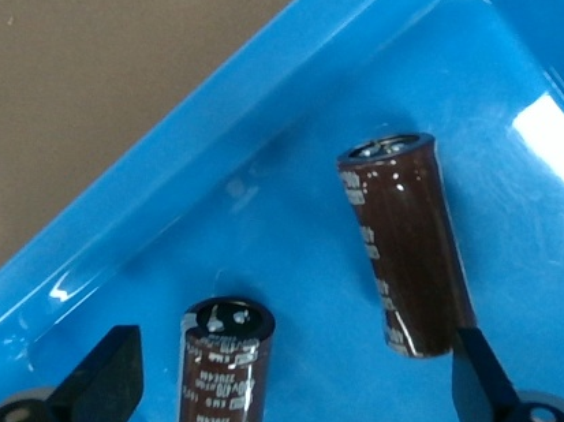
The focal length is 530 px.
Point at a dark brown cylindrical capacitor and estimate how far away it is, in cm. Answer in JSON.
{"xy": [227, 331], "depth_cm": 16.9}
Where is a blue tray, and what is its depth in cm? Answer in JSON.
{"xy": [482, 23], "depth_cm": 15.7}
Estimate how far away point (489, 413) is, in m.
0.11
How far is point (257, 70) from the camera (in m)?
0.14
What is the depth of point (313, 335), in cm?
18.8
